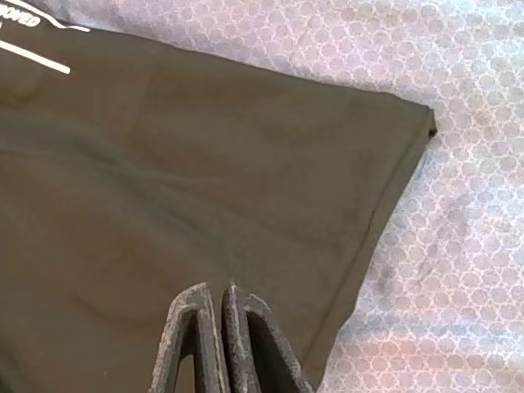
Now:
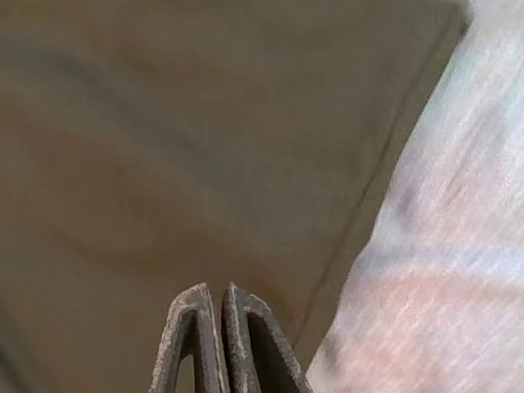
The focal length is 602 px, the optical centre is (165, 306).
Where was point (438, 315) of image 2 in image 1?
[413, 380]
